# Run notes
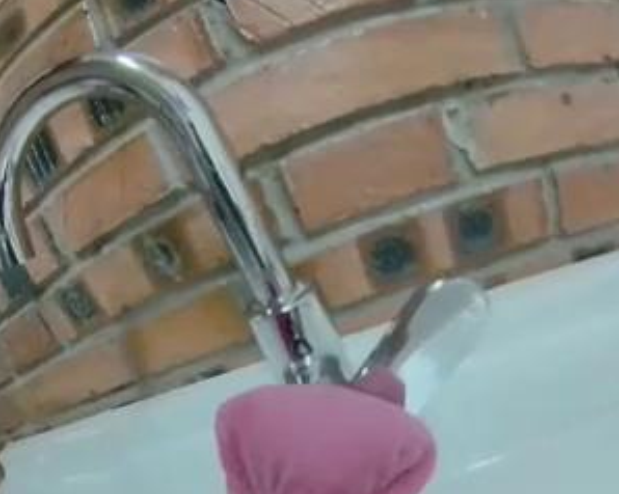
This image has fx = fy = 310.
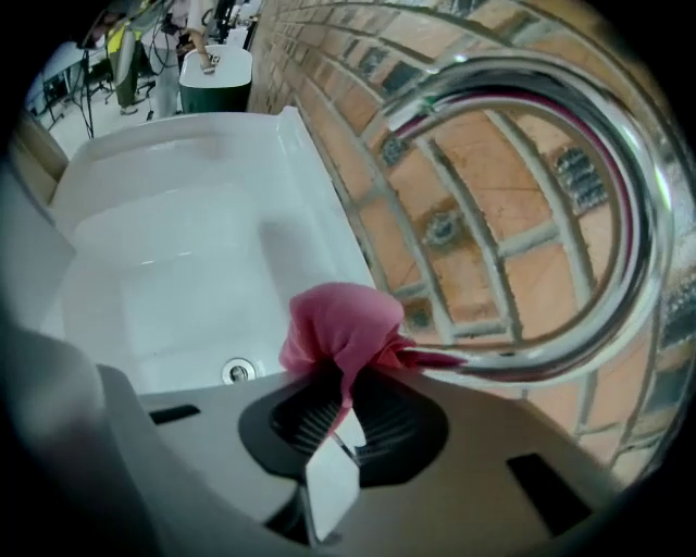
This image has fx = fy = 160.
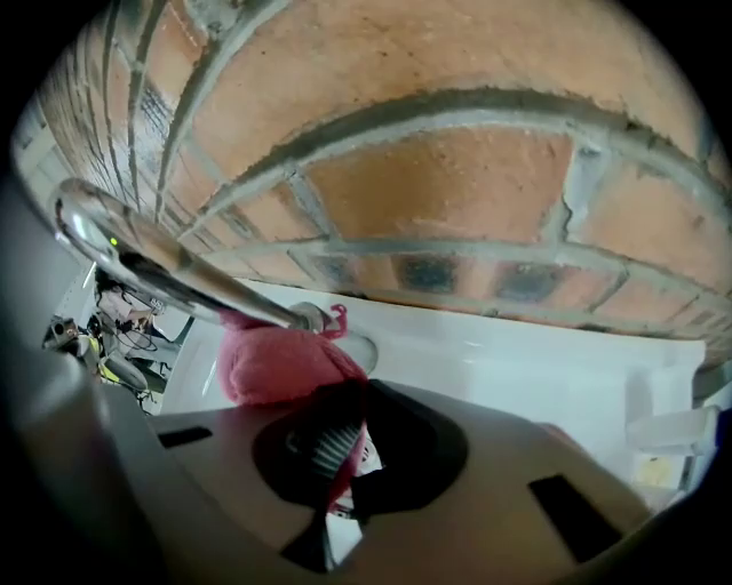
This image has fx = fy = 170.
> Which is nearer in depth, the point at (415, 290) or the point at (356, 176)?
Between the point at (356, 176) and the point at (415, 290), the nearer to the camera turns out to be the point at (356, 176).
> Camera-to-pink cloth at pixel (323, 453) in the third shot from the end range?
The camera sees the pink cloth at pixel (323, 453) in the third shot from the end at a depth of 3in.
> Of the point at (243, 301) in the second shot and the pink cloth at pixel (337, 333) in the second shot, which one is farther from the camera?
In terms of distance to the camera, between the pink cloth at pixel (337, 333) in the second shot and the point at (243, 301) in the second shot the larger belongs to the point at (243, 301) in the second shot.
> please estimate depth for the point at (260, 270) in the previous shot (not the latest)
The point at (260, 270) in the previous shot (not the latest) has a depth from the camera of 8in.
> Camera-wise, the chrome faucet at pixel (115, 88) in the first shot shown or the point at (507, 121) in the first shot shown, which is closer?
Of the chrome faucet at pixel (115, 88) in the first shot shown and the point at (507, 121) in the first shot shown, the lower depth value goes to the chrome faucet at pixel (115, 88) in the first shot shown.
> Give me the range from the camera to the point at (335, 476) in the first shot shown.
The z-distance from the camera to the point at (335, 476) in the first shot shown is 3in.
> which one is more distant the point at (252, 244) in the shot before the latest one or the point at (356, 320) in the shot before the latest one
Between the point at (252, 244) in the shot before the latest one and the point at (356, 320) in the shot before the latest one, the one lying at greater depth is the point at (252, 244) in the shot before the latest one.
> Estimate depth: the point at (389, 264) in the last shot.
The depth of the point at (389, 264) in the last shot is 4in.
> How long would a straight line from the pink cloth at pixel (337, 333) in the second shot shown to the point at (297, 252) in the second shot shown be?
Between the pink cloth at pixel (337, 333) in the second shot shown and the point at (297, 252) in the second shot shown, the distance is 6in.
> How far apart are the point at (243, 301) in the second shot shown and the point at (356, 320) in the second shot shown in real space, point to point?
The estimated distance from the point at (356, 320) in the second shot shown to the point at (243, 301) in the second shot shown is 7in.
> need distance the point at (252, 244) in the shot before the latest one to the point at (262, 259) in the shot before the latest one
The straight-line distance between the point at (252, 244) in the shot before the latest one and the point at (262, 259) in the shot before the latest one is 1in.
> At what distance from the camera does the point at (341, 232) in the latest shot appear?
The z-distance from the camera to the point at (341, 232) in the latest shot is 4in.
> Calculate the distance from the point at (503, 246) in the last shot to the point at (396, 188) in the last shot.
The 3D distance between the point at (503, 246) in the last shot and the point at (396, 188) in the last shot comes to 2in.
